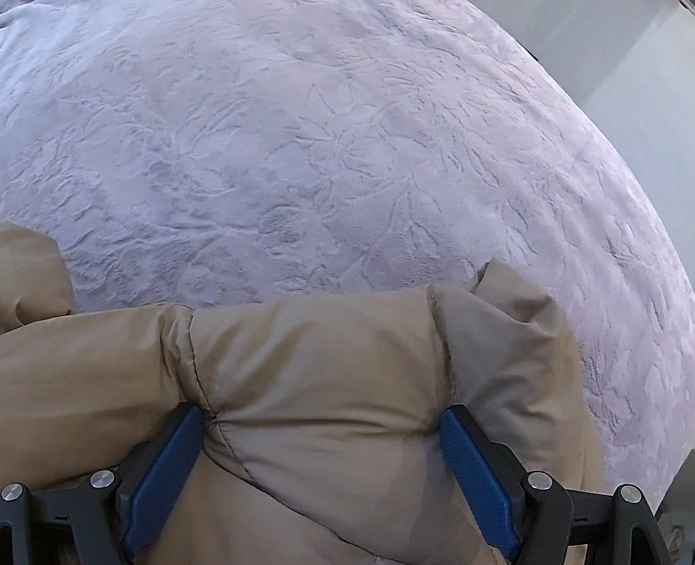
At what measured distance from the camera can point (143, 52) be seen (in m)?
0.244

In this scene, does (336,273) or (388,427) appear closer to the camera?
(388,427)

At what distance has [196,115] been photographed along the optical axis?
8.93 inches

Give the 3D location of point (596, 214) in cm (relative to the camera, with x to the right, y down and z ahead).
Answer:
(25.0, -7.3, 28.4)

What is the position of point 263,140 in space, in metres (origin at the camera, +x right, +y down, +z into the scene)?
(-0.057, -0.101, 0.229)

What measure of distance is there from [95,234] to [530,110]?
1.357ft

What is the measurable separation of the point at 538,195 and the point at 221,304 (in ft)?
0.884

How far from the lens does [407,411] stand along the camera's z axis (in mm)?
125

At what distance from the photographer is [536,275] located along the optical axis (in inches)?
9.86

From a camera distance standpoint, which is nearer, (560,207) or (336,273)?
(336,273)

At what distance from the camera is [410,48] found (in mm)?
300

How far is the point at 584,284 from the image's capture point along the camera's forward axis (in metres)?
0.259

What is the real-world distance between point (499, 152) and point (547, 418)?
0.795 feet

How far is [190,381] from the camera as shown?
11.5cm

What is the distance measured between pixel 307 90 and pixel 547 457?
28.7cm

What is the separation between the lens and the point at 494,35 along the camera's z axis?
35.1 cm

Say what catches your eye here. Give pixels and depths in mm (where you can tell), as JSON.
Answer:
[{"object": "lilac flower-embossed cover", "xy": [262, 126], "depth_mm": 233}, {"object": "beige padded jacket", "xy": [307, 381]}, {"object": "white wall", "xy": [658, 98]}]

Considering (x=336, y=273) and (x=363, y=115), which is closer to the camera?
(x=336, y=273)
